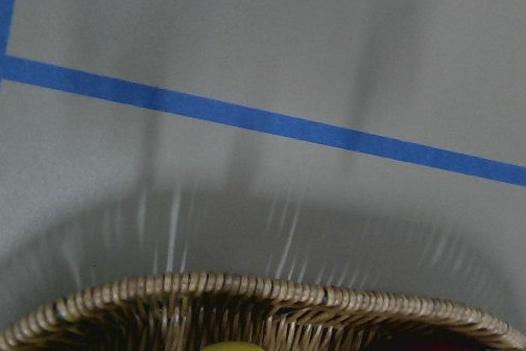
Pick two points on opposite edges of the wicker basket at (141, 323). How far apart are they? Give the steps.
True span ≈ 20.3 cm
Edge pixels: (17, 323), (505, 323)
Span in the image = 505 - 17 = 488 px
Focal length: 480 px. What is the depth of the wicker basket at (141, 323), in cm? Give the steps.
Depth = focal length * true span / span in the image = 480 * 20.3 / 488 = 20.0 cm
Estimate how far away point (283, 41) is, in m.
0.211
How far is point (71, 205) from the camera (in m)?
0.210
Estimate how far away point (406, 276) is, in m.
0.249
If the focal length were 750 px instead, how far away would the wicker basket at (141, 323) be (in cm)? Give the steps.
Depth = focal length * true span / span in the image = 750 * 20.3 / 488 = 31.2 cm
